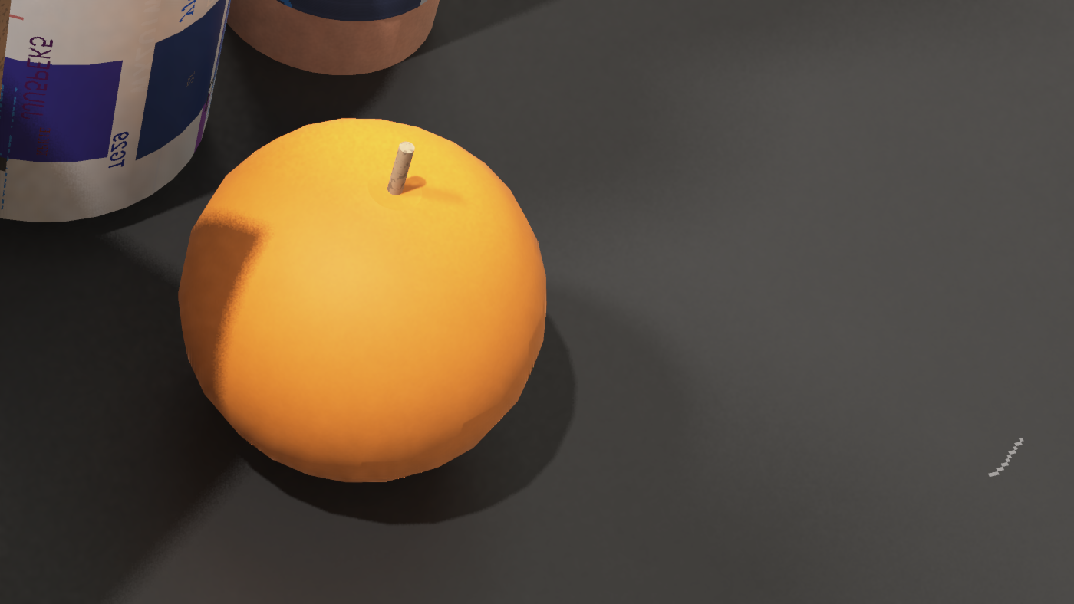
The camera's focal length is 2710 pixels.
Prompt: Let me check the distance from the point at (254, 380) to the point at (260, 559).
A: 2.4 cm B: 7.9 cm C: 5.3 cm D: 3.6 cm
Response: D: 3.6 cm

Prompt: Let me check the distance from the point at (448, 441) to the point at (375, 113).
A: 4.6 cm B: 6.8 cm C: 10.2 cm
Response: C: 10.2 cm

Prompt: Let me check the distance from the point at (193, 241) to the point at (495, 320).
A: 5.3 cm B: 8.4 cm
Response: A: 5.3 cm

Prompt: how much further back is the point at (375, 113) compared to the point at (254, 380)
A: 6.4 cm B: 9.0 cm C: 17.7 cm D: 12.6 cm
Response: B: 9.0 cm

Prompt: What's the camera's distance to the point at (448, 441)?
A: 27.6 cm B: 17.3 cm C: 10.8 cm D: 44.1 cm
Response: D: 44.1 cm

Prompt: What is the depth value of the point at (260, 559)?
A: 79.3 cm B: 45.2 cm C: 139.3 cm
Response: B: 45.2 cm

